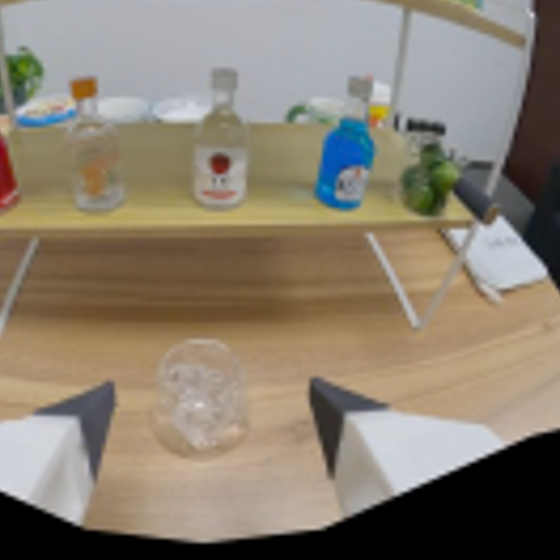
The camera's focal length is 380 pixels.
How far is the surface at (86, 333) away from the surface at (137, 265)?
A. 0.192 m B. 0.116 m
B. 0.116 m

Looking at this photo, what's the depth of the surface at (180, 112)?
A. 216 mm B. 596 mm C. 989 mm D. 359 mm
B. 596 mm

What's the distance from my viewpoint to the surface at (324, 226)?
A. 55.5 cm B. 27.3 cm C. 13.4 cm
B. 27.3 cm

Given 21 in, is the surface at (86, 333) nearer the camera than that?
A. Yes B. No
A. Yes

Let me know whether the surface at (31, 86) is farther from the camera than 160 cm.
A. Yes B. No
B. No

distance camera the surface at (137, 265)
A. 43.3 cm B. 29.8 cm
A. 43.3 cm

